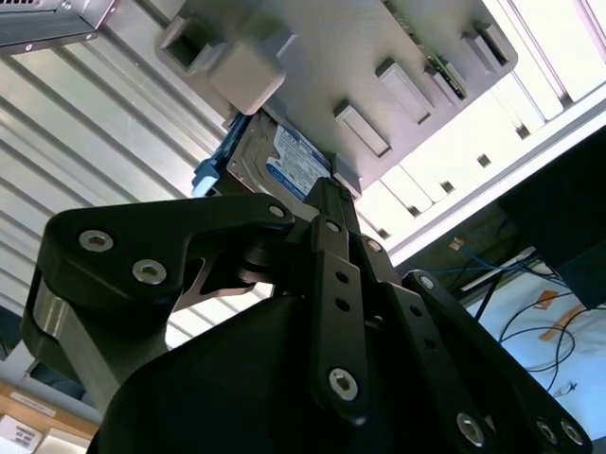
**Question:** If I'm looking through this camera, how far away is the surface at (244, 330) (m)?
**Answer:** The distance between the camera and the surface at (244, 330) comes out to 0.076m.

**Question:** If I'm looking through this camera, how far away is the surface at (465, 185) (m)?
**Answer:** The distance between the camera and the surface at (465, 185) comes out to 0.362m.

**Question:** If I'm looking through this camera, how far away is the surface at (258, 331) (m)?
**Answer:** The distance between the camera and the surface at (258, 331) comes out to 0.077m.

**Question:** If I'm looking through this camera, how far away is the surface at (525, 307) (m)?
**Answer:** The distance between the camera and the surface at (525, 307) comes out to 1.342m.

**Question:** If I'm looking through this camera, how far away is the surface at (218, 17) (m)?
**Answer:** The distance between the camera and the surface at (218, 17) comes out to 0.288m.

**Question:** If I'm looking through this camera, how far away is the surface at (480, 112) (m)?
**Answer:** The distance between the camera and the surface at (480, 112) comes out to 0.324m.

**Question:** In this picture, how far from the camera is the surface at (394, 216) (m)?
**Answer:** Relative to the camera, the surface at (394, 216) sits at a depth of 0.383m.

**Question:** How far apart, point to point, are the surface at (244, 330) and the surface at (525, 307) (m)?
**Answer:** distance from the surface at (244, 330) to the surface at (525, 307) is roughly 1.534m

